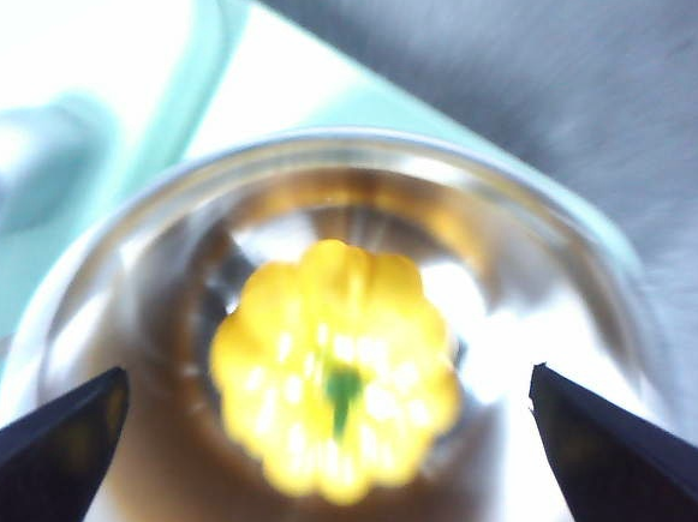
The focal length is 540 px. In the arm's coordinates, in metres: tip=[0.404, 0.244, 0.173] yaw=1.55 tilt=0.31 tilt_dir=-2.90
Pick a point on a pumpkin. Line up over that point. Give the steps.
Pumpkin: pixel (336, 382)
Going straight down, the gripper lands at: (339, 350)
Error right in the image: about -0.001 m
Error up in the image: about -0.009 m
Image right, in the arm's axes = (cos(yaw), sin(yaw)) = (cos(1.55), sin(1.55)) = (0.021, 1.000)
Image up, in the arm's axes = (-sin(yaw), cos(yaw)) = (-1.000, 0.021)
Move = error right * image right + error up * image up = -0.001 * (0.021, 1.000) + (-0.009) * (-1.000, 0.021) = (0.009, -0.001) m
Goal = tip + move = (0.404, 0.244) + (0.009, -0.001) = (0.413, 0.243) m
Length of the move = sqrt(0.009^2 + (-0.001)^2) = 0.009 m
Already lined up (within 0.02 m)? 0.009 < 0.02, so yes
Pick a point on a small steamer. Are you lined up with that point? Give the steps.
Small steamer: pixel (149, 279)
Going straight down, the gripper lands at: (339, 350)
Error right in the image: about -0.064 m
Error up in the image: about 0.017 m
Image right, in the arm's axes = (cos(yaw), sin(yaw)) = (cos(1.55), sin(1.55)) = (0.021, 1.000)
Image up, in the arm's axes = (-sin(yaw), cos(yaw)) = (-1.000, 0.021)
Move = error right * image right + error up * image up = -0.064 * (0.021, 1.000) + 0.017 * (-1.000, 0.021) = (-0.018, -0.064) m
Goal = tip + move = (0.404, 0.244) + (-0.018, -0.064) = (0.386, 0.180) m
Length of the move = sqrt((-0.018)^2 + (-0.064)^2) = 0.066 m
Lined up (within 0.02 m)? 0.066 >= 0.02, so no
